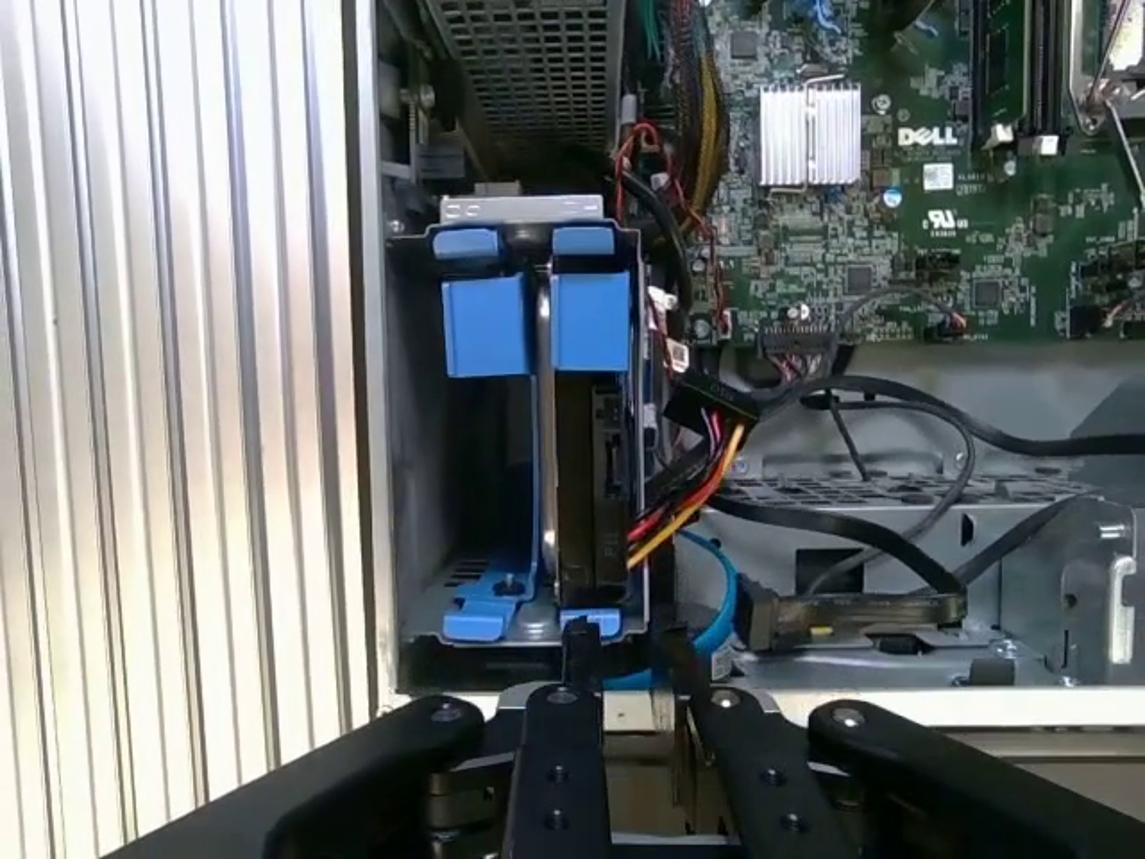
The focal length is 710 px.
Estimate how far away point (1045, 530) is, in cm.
22.3
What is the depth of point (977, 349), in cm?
33.6
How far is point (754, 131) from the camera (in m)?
0.321
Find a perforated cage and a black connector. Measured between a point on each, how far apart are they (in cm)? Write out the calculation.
Perforated cage: pixel (539, 61), depth ≈ 21.9 cm
Black connector: pixel (698, 392), depth ≈ 18.7 cm
Difference in the image plane ≈ 11.4 cm
Depth difference = 21.9 - 18.7 = 3.2 cm
Straight-line distance = sqrt(difference in the image plane^2 + depth difference^2) = sqrt(11.4^2 + 3.2^2) = 11.8 cm
